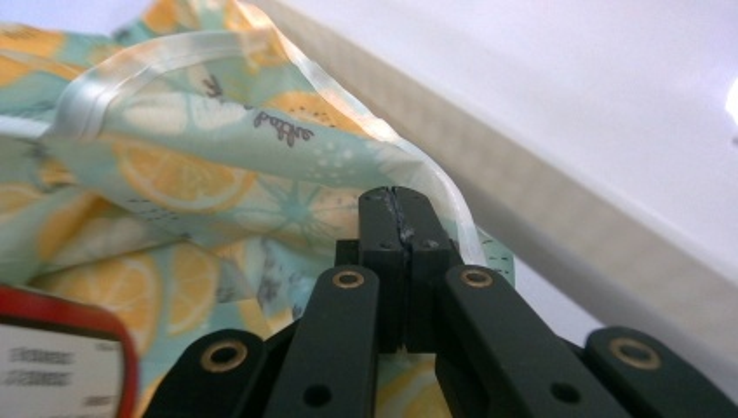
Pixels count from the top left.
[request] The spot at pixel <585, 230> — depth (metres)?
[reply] It's 0.10 metres away.
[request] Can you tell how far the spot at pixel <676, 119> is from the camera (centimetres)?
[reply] It's roughly 13 centimetres from the lens.
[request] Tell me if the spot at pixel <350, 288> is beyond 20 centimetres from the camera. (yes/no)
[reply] no
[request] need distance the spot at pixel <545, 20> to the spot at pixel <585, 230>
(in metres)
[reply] Roughly 0.11 metres.
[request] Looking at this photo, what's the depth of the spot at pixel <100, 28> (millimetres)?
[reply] Roughly 204 millimetres.
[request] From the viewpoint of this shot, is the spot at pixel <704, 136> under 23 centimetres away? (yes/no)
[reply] yes
